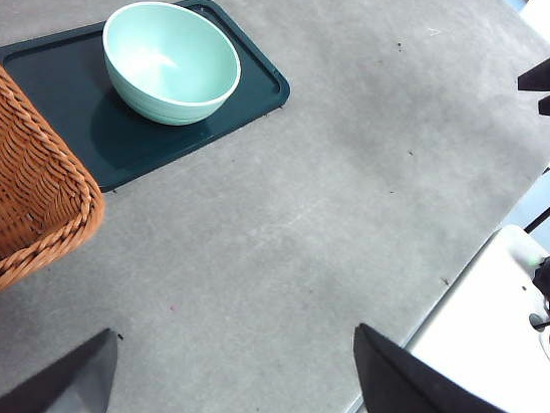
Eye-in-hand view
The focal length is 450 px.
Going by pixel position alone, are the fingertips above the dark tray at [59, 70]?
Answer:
No.
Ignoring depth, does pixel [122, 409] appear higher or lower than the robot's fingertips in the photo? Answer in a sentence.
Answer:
In the photo, pixel [122, 409] appears lower than the robot's fingertips.
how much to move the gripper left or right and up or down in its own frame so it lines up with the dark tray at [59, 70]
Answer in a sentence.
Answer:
In gripper coordinates, pointing the fingers straight at the dark tray at [59, 70] calls for a shift of 16.3 cm to the left and 6.1 cm up.
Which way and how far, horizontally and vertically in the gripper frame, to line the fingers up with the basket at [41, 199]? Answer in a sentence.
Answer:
The sideways and vertical offset from the gripper's axis to the basket at [41, 199] is 14.0 cm to the left and 2.3 cm down.
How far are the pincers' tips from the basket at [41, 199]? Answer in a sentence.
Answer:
The fingertips are 25.1 cm from the basket at [41, 199].
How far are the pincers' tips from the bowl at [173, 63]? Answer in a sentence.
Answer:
The fingertips are 39.5 cm from the bowl at [173, 63].
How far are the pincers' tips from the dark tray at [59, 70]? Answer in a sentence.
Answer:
The fingertips are 37.8 cm from the dark tray at [59, 70].
